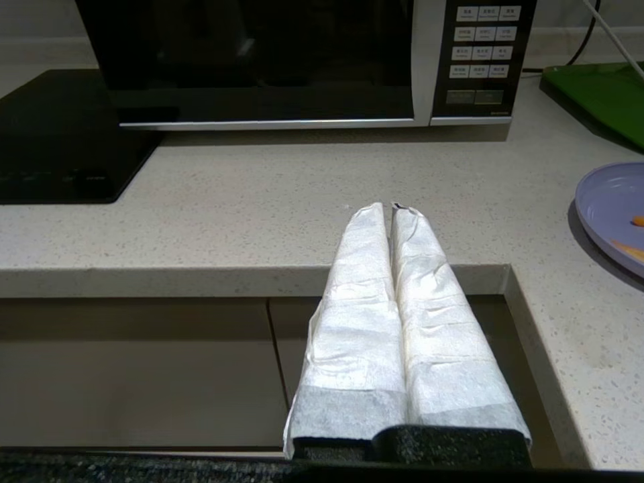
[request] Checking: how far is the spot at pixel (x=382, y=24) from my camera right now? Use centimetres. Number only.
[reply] 45.9
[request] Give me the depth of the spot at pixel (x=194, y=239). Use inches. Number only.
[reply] 16.5
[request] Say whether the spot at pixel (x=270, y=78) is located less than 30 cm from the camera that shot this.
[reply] No.
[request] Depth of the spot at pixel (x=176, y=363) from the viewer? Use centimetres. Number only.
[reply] 51.9
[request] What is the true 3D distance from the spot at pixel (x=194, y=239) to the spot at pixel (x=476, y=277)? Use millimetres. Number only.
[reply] 266
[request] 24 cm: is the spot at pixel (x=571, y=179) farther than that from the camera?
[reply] Yes.
